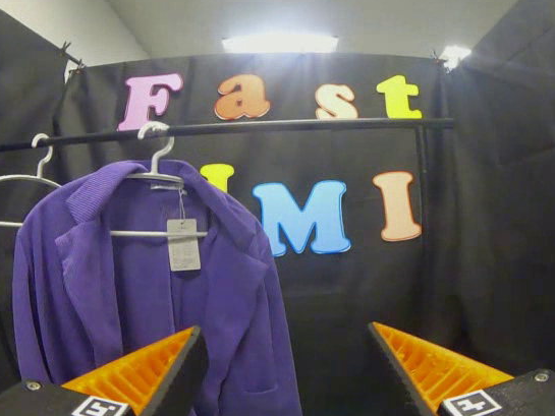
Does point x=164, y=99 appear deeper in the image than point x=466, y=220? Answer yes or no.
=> yes
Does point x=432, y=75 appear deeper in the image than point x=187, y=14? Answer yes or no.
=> no
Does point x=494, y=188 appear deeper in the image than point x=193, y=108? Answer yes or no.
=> no
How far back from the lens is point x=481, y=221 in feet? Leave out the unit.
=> 3.1
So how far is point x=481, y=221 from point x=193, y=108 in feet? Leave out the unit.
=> 3.9
